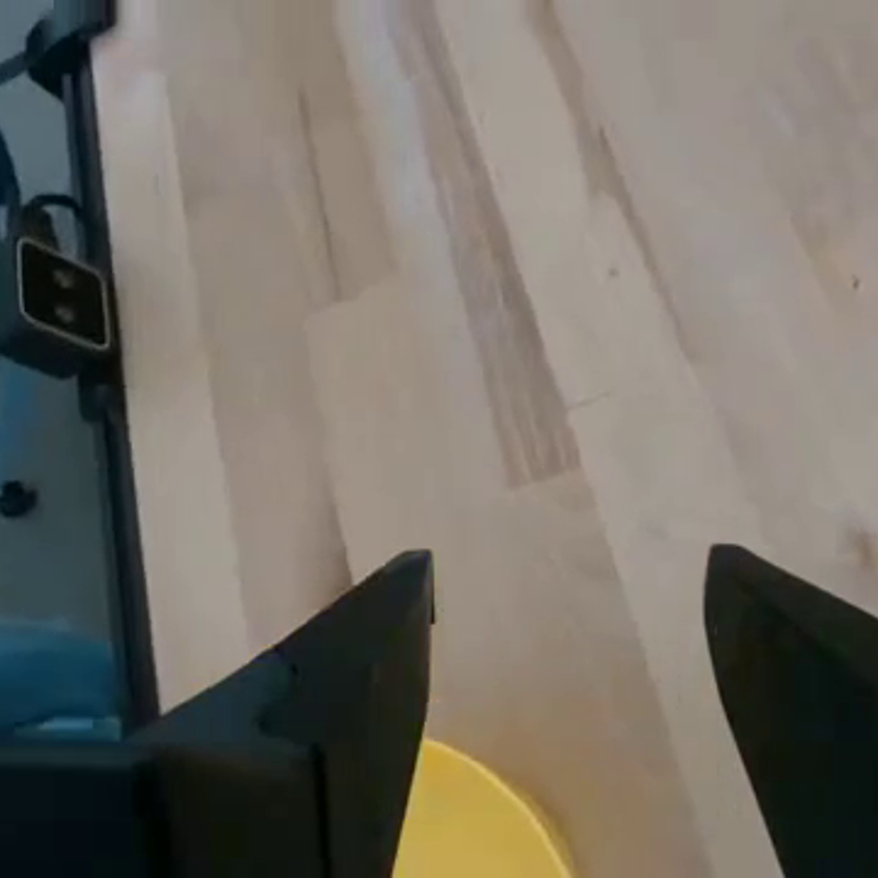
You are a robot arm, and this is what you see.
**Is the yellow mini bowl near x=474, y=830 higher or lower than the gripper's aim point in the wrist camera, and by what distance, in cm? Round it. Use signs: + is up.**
-15

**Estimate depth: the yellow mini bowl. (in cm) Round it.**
25

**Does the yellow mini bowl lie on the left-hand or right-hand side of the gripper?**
left

